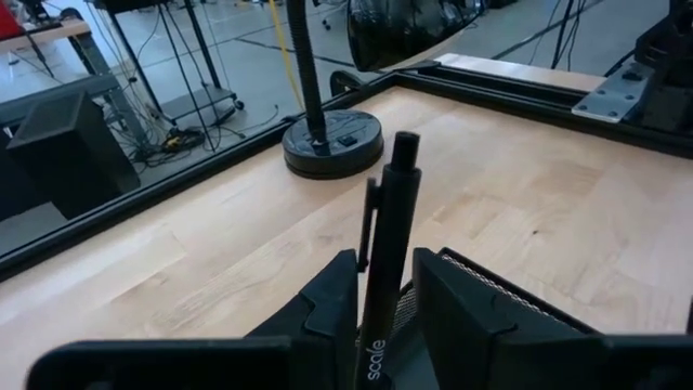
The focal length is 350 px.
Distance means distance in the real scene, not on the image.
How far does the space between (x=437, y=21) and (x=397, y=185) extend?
0.243 metres

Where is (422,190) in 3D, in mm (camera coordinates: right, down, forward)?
(77, -9, 369)

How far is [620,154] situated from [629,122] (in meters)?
0.040

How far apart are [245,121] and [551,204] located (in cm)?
260.7

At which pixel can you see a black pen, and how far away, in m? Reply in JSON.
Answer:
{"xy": [389, 244], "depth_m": 0.097}

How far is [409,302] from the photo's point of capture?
24.9cm

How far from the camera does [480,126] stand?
1.503ft

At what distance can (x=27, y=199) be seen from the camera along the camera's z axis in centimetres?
201.7

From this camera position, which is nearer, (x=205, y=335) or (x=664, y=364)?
(x=664, y=364)

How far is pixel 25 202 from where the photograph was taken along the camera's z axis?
201.2cm

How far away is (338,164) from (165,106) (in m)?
2.869

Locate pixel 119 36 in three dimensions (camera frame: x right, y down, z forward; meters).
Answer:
(-1.520, -1.074, 2.296)

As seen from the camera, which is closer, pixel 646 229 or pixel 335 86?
pixel 646 229

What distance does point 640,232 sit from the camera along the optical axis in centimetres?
28.7

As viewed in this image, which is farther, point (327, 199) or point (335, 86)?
point (335, 86)

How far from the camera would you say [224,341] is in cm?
3.6

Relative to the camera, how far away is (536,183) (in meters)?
0.353

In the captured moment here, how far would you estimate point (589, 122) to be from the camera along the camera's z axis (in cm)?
40.4
